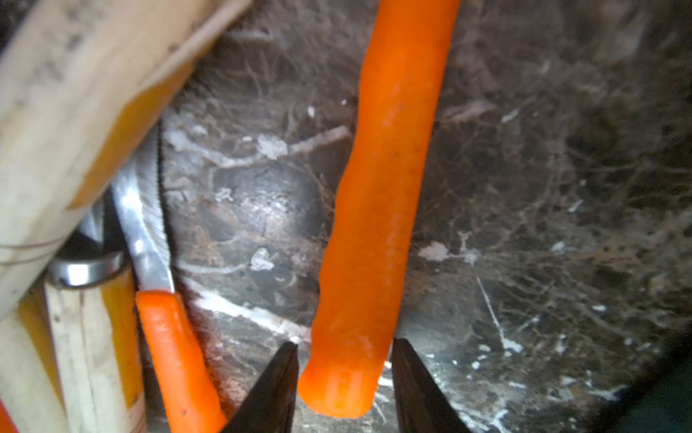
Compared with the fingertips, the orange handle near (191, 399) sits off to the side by 0.07 meters to the left.
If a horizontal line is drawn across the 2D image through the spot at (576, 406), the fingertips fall above it.
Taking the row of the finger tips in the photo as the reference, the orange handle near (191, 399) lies below it.
